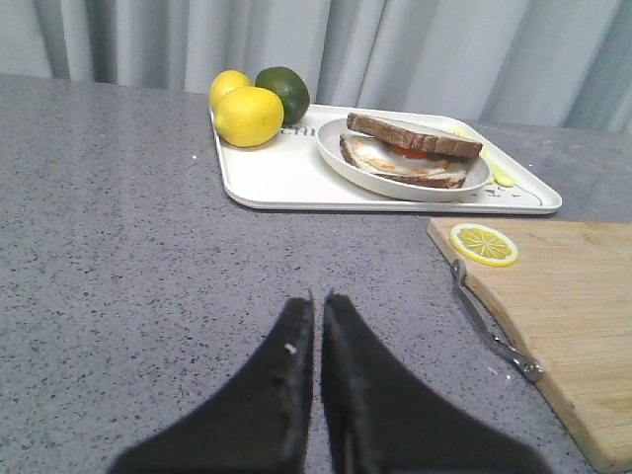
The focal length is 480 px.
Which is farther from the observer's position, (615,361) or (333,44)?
(333,44)

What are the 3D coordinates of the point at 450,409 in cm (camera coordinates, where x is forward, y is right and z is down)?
(7.2, 2.0, 2.9)

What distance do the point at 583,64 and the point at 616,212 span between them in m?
0.364

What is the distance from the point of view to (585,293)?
39.2 cm

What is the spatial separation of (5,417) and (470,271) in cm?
31.5

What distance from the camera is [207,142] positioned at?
0.534 metres

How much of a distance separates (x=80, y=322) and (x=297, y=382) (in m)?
0.251

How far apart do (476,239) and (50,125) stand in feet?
1.429

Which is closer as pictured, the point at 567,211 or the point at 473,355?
the point at 473,355

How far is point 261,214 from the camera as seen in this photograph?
427mm

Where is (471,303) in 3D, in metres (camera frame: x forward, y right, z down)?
(0.358, 0.114, 0.065)

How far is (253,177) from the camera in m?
0.481

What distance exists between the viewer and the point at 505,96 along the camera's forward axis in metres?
0.815

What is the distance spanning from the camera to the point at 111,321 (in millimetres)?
294

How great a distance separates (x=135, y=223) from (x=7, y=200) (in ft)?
0.329

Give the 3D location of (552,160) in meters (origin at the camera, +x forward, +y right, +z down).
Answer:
(0.675, 0.326, -0.076)

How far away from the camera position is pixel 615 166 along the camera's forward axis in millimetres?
698

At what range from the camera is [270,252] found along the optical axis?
1.244 feet

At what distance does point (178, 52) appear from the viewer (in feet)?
2.203

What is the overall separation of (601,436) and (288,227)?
259 millimetres

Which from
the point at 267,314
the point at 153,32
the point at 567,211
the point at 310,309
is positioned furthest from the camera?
the point at 153,32

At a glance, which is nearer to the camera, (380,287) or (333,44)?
(380,287)

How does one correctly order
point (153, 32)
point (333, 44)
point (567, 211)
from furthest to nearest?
point (333, 44)
point (153, 32)
point (567, 211)
